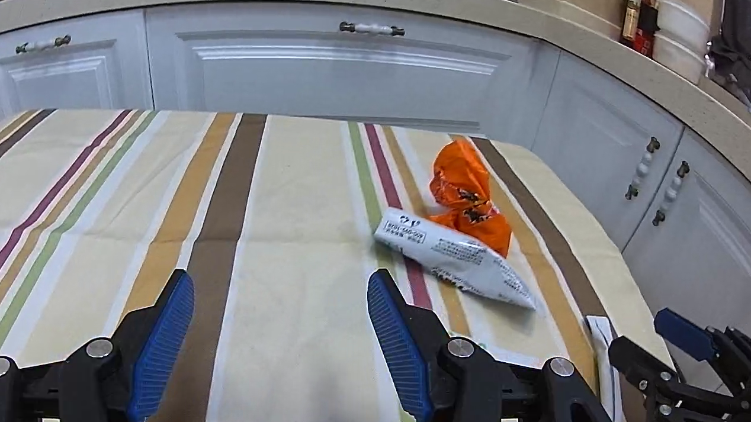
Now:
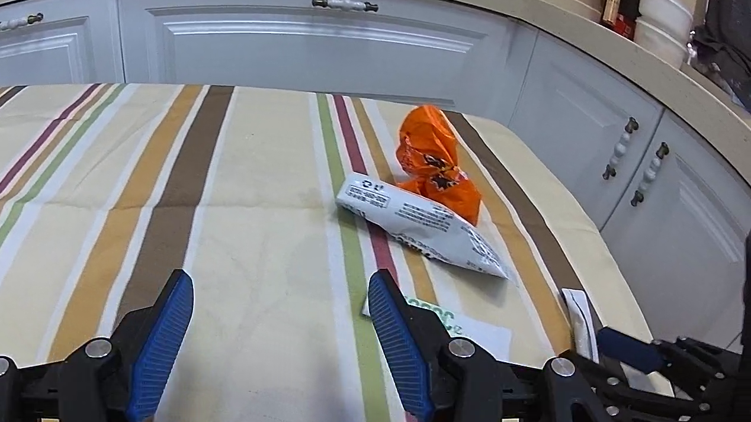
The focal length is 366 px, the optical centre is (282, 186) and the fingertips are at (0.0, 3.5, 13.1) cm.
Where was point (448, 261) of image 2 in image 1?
[481, 294]
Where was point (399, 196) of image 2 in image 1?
[434, 231]
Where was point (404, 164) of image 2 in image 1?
[438, 198]
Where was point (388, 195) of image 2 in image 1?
[424, 231]
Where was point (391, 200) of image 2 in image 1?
[428, 235]
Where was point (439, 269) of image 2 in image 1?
[472, 301]
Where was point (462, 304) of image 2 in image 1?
[493, 335]
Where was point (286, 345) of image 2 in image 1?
[323, 376]
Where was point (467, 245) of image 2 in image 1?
[498, 278]
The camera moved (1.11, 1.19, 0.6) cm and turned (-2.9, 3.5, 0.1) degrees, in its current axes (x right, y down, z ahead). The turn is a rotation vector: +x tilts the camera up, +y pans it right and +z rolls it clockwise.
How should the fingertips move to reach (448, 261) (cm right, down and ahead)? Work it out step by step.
Match in image 1: (481, 294)
Lens distortion: too large to triangulate
Depth ≈ 21.0 cm
Right of the camera ≈ 10.4 cm
Down from the camera ≈ 4.7 cm
From the fingertips = (right, down, depth) - fingertips = (10.4, 4.7, 21.0) - (0.0, 3.5, 13.1) = (10.4, 1.2, 7.9) cm
Would closing now pinch that exact spot? no
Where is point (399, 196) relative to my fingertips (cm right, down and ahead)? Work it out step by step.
Match in image 1: (434, 231)
Lens distortion: too large to triangulate
Depth ≈ 22.3 cm
Right of the camera ≈ 7.4 cm
Down from the camera ≈ 0.6 cm
From the fingertips = (right, down, depth) - fingertips = (7.4, 0.6, 22.3) - (0.0, 3.5, 13.1) = (7.4, -2.9, 9.2) cm
Would closing now pinch that exact spot? no
